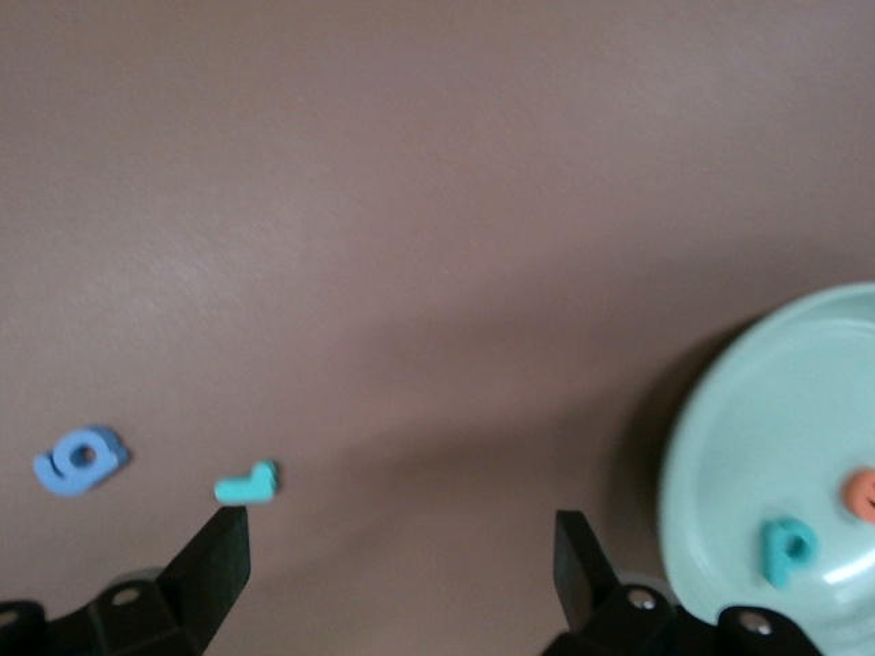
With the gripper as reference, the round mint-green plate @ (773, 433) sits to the right.
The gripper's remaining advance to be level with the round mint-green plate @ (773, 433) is 8.9 cm.
